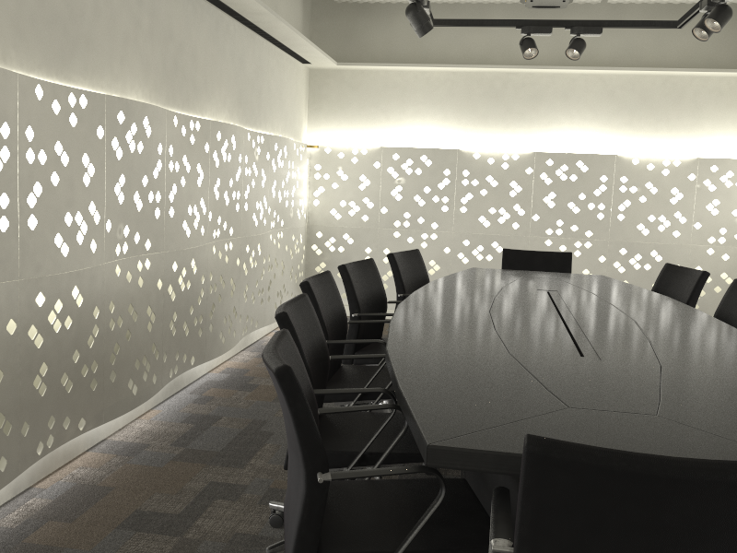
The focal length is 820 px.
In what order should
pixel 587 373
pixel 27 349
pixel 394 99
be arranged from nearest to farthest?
pixel 587 373 → pixel 27 349 → pixel 394 99

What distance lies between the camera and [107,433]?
342 cm

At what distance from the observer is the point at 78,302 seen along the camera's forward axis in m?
3.11

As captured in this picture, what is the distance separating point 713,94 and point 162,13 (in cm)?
436

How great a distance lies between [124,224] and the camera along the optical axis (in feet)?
11.0

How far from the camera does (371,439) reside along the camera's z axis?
7.27 feet

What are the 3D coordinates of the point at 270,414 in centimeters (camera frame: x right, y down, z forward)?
(-47, 66, 389)

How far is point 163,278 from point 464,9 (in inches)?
150

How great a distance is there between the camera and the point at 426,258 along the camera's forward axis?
6.58m

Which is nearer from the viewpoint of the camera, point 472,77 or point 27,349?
point 27,349

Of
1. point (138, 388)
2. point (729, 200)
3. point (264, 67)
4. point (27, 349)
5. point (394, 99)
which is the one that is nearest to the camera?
point (27, 349)

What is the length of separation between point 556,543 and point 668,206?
5.46 m

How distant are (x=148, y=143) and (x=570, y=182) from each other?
379 cm

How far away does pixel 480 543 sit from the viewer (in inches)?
66.7

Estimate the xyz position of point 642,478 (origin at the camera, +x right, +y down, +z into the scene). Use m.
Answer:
(0.38, 0.28, 1.16)

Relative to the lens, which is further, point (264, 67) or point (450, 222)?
point (450, 222)

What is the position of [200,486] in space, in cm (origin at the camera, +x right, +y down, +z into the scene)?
(-61, 76, 293)

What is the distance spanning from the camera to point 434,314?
2.94 m

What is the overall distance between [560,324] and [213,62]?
2.56m

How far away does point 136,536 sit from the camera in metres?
2.49

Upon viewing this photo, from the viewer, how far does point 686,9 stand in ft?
20.4

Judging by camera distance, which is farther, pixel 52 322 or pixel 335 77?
pixel 335 77

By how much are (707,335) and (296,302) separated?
1.39 metres
